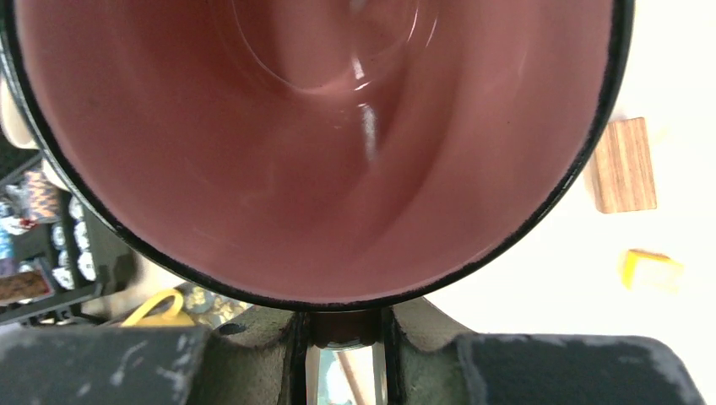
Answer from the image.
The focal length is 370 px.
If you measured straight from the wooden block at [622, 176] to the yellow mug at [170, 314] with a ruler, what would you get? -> The distance is about 48.1 centimetres.
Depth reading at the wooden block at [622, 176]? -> 23.4 centimetres or so.
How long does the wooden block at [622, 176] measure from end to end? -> Roughly 5.8 centimetres.
